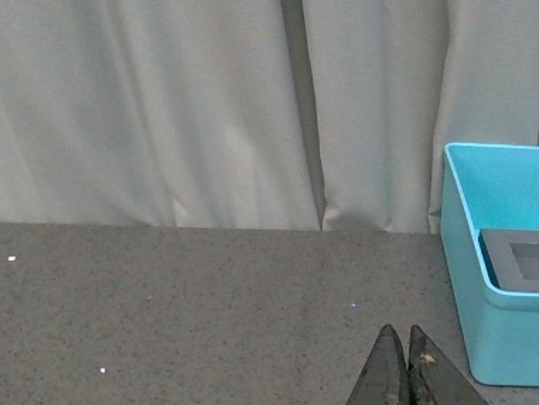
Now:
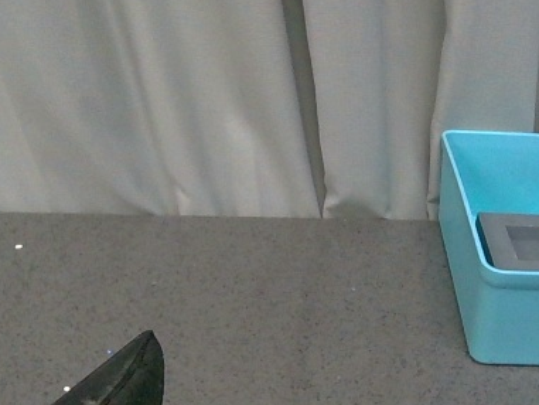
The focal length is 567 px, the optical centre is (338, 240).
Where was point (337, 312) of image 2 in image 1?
[336, 329]
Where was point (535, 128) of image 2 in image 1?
out of view
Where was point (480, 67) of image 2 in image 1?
[483, 79]
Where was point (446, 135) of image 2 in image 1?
[448, 147]
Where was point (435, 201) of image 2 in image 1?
[436, 214]
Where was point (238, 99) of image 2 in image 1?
[237, 110]
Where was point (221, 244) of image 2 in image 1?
[218, 257]
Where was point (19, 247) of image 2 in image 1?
[12, 258]
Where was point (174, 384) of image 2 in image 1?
out of view
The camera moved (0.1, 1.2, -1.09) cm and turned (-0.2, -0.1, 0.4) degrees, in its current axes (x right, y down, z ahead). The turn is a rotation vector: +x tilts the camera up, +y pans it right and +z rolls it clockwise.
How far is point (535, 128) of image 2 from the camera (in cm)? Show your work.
Same point in image 1: out of view, so can't triangulate
Depth ≈ 60.0 cm
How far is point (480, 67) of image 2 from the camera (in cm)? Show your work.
Same point in image 1: (483, 79)
Lens distortion: small
Corrected for the turn = (483, 79) rotated by (0.2, 0.1, -0.4) degrees = (483, 76)
Shift in y = 76 − 67 = 9 px, too small to triangulate
Depth ≈ 53.9 cm
